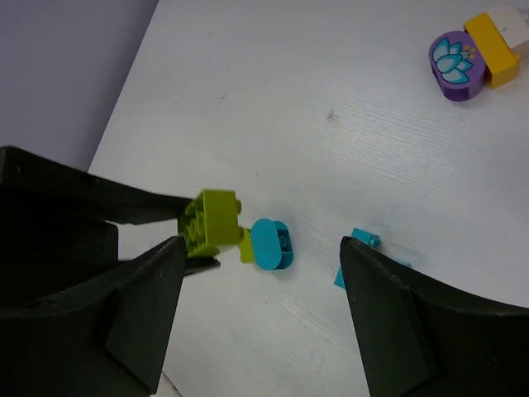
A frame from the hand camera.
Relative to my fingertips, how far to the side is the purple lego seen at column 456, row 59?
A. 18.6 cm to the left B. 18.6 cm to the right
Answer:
B
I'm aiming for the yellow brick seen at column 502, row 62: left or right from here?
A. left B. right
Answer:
B
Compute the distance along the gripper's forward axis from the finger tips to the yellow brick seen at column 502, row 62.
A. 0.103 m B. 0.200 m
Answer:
B
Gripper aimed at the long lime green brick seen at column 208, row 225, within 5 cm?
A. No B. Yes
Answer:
B
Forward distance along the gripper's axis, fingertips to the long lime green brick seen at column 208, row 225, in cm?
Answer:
2.1 cm
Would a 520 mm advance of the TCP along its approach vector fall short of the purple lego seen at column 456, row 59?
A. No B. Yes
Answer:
A
